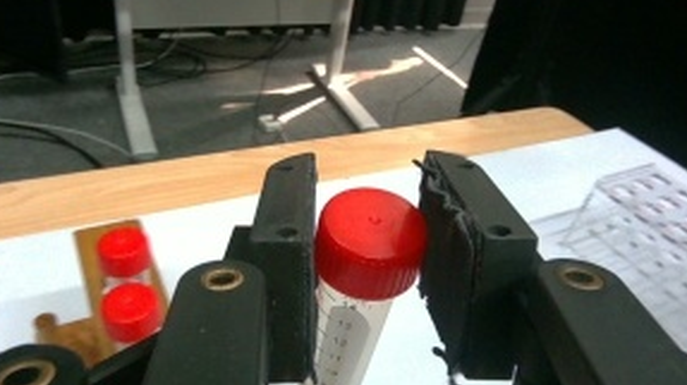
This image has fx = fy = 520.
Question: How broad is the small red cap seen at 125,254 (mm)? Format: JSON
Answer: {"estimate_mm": 19}

